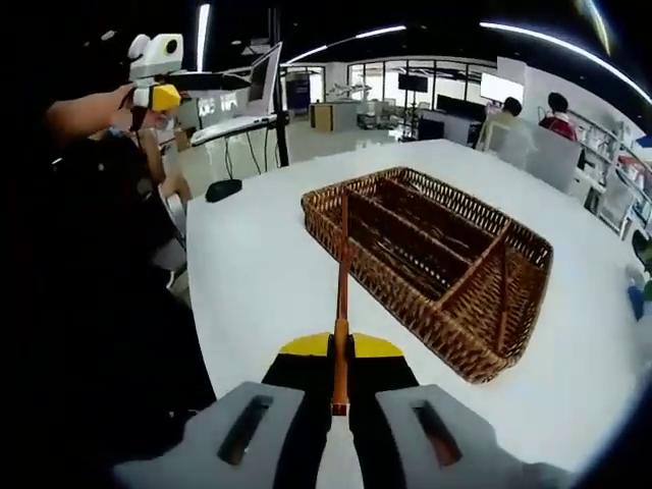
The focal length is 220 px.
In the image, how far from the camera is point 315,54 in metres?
4.50

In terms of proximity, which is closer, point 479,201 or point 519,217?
point 479,201

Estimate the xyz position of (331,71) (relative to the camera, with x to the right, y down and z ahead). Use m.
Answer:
(-0.156, -4.951, 5.034)

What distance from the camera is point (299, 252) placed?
0.30 meters

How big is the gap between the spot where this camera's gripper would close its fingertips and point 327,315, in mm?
101

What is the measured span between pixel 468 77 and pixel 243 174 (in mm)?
5308

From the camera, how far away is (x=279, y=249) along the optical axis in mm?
311

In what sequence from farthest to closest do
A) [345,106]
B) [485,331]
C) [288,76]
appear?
[288,76] → [345,106] → [485,331]

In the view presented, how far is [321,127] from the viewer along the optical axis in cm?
476.3

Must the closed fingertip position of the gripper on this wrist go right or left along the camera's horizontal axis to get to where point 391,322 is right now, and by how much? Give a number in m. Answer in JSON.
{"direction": "right", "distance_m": 0.047}

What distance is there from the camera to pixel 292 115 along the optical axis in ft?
17.95

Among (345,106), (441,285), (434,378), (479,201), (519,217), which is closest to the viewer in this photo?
(434,378)

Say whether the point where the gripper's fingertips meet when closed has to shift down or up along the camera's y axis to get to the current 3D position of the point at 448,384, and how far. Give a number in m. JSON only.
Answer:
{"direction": "down", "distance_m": 0.083}

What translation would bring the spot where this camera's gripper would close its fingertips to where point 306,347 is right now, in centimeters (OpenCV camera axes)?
(-2.6, -0.2, -3.5)

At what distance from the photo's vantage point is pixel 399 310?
204 mm

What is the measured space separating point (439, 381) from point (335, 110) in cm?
513.0

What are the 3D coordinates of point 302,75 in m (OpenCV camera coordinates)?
(-1.006, -4.673, 4.879)

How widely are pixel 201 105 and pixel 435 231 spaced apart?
20.865ft

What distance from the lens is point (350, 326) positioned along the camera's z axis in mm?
208

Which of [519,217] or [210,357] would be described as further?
[519,217]

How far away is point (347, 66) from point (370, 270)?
281.09 inches

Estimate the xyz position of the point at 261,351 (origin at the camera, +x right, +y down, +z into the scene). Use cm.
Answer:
(-7.5, 11.5, 18.3)

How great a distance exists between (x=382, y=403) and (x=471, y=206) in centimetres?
37.7

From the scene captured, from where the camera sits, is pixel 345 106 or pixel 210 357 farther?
pixel 345 106

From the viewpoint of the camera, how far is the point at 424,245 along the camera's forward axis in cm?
25.5

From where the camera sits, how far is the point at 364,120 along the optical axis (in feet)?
15.85
